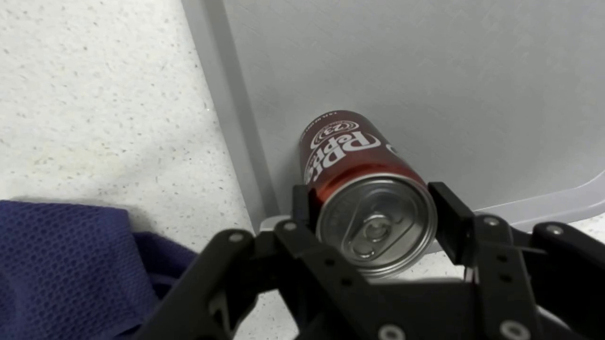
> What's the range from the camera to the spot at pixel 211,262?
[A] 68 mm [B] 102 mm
B
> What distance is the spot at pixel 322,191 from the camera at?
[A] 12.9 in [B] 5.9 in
B
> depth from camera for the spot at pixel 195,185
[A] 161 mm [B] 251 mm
B
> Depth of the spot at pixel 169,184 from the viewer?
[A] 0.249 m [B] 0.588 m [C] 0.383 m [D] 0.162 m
A
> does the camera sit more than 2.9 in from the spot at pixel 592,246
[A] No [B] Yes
B
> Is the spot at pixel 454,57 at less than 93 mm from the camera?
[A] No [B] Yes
A
